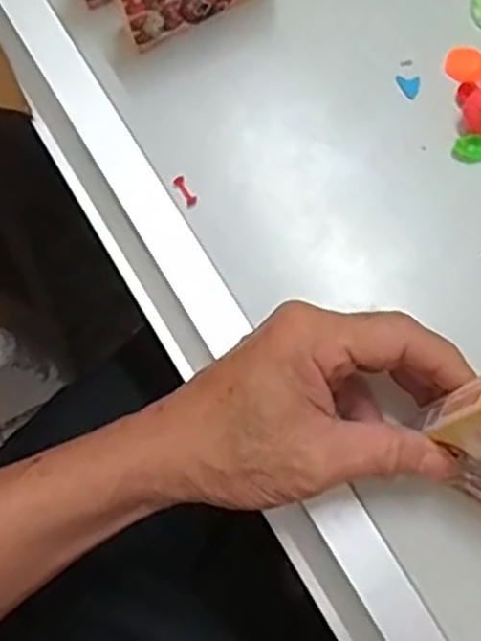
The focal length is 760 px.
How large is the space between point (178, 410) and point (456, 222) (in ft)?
0.599

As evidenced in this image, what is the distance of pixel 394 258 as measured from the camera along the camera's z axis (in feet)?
1.311

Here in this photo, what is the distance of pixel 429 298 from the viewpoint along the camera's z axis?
394 mm

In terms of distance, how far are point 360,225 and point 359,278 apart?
0.098 feet

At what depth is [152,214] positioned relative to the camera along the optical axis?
1.670ft

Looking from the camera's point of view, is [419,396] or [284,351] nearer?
[284,351]

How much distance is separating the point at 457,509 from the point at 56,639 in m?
0.229

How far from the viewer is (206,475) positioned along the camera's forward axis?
0.320m

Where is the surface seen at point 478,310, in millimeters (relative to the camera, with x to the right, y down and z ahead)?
(124, -5, 388)

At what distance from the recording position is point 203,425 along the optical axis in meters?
0.320

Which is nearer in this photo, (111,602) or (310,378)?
(310,378)

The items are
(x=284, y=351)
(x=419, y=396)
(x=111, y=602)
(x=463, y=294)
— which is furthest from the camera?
(x=111, y=602)

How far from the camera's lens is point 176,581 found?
1.527 feet

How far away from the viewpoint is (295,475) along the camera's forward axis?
0.311 meters

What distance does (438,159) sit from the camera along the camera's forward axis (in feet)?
1.331

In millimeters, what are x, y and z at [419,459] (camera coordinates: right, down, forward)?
(77, 59, 325)

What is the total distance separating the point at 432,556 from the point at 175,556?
169mm

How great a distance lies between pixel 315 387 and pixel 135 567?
20.3cm

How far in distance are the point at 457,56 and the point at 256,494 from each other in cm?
26.3

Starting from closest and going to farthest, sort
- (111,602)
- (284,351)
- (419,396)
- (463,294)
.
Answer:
(284,351) → (419,396) → (463,294) → (111,602)

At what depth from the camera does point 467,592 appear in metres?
0.360

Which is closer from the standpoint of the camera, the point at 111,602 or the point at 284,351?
the point at 284,351

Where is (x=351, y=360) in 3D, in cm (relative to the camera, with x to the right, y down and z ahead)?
(4.6, 1.6, 31.1)
